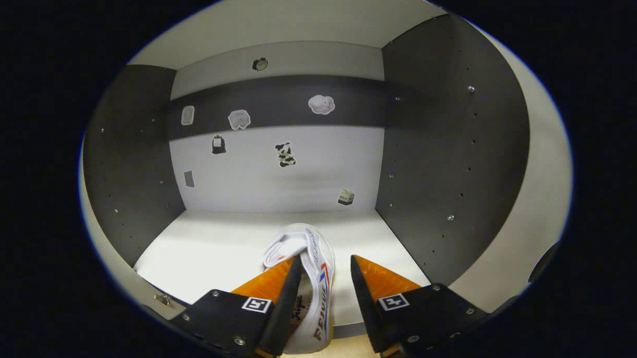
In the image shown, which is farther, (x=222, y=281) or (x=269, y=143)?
(x=269, y=143)

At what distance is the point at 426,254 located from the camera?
17.5 centimetres

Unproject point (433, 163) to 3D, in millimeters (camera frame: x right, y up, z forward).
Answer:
(149, 24, 177)

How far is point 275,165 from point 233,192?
12.5 cm

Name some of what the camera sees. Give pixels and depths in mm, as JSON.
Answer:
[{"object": "shelf", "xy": [376, 256], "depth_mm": 227}]

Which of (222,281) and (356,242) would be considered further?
(356,242)

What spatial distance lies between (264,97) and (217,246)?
32.8 cm

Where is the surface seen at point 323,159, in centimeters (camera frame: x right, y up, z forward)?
(1.0, 4.5, 32.8)

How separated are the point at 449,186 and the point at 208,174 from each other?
43.4 cm

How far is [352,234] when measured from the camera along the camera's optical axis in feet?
0.961

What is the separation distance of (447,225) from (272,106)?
351 millimetres

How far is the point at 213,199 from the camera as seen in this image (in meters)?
0.341

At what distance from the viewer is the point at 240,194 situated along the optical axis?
1.124 ft

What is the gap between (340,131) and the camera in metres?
0.309

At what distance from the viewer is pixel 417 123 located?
19.8cm

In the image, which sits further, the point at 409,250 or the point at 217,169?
the point at 217,169

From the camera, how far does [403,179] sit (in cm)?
25.7

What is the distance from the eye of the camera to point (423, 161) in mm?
198
